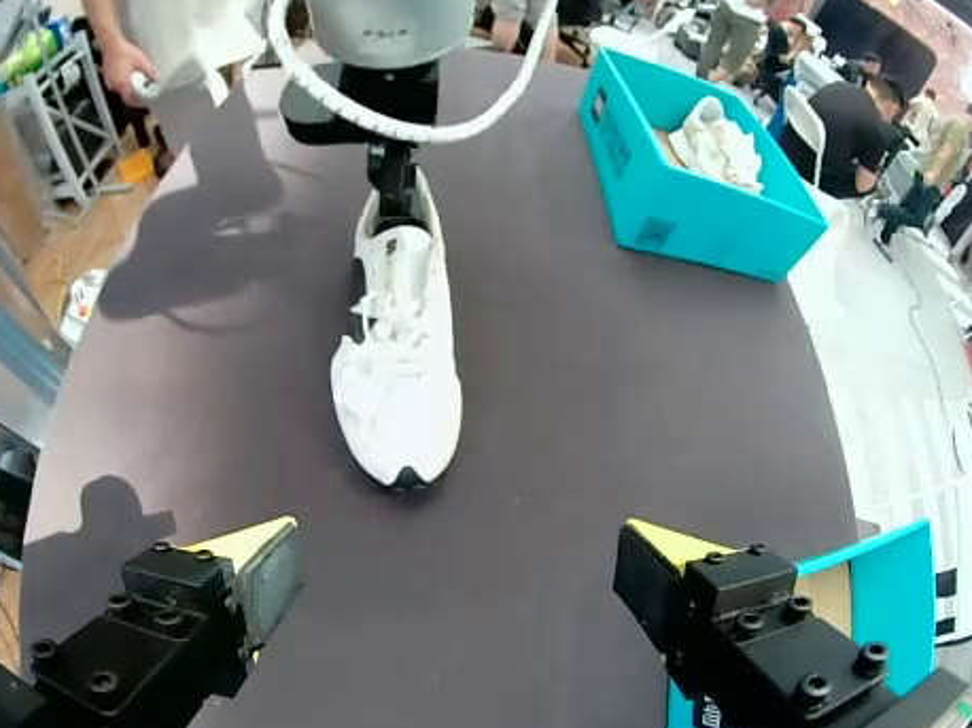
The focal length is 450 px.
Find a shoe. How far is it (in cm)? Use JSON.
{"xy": [395, 383], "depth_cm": 33.3}
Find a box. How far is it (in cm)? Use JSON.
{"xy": [673, 213], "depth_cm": 47.5}
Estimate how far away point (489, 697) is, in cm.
28.8
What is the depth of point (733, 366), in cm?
47.5
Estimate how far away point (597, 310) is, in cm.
48.2
